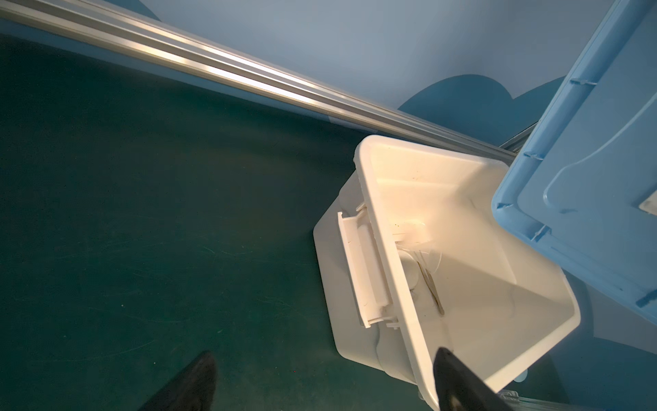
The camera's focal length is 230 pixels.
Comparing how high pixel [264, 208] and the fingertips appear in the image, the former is higher.
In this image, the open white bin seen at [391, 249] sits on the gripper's right.
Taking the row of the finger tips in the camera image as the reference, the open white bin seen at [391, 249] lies above it.
